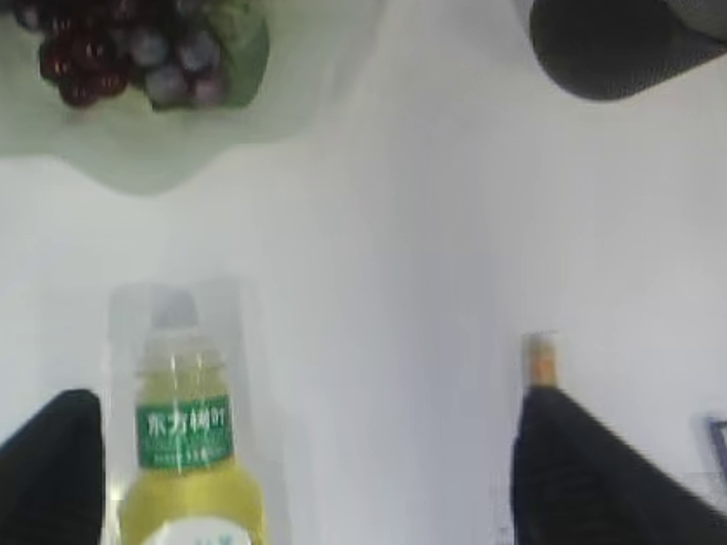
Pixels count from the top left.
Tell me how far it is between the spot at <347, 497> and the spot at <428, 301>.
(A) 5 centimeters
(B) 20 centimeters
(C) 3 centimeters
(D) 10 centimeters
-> (D) 10 centimeters
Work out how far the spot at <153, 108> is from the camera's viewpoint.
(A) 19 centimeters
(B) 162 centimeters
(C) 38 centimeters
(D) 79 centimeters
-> (C) 38 centimeters
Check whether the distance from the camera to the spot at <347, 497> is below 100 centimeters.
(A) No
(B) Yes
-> (B) Yes
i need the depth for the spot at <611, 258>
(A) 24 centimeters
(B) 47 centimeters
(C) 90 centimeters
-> (B) 47 centimeters
